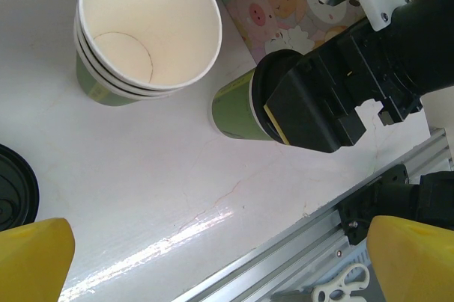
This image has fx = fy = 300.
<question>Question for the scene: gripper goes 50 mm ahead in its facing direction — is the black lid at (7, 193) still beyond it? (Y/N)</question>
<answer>Y.</answer>
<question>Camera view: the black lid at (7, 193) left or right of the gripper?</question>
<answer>left</answer>
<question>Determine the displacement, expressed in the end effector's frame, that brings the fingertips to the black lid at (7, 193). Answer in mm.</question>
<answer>left 155; down 68; forward 100</answer>
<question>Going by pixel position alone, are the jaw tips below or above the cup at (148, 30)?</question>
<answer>Below.</answer>
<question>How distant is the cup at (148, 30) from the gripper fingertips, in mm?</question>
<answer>206</answer>
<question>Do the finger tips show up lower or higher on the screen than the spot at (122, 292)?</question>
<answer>Higher.</answer>
